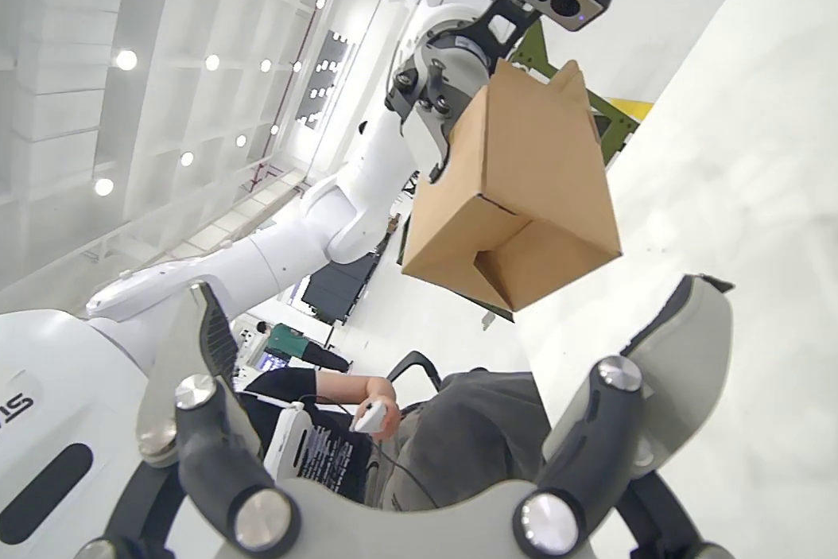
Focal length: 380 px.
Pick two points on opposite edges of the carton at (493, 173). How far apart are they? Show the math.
Physical size ≈ 12.3 cm
Endpoints: (477, 95), (522, 307)
Size in pixels = sqrt((522 - 477)^2 + (307 - 95)^2) = 217 px
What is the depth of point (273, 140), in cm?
593.8
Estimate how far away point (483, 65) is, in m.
0.275
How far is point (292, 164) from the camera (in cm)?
600.8
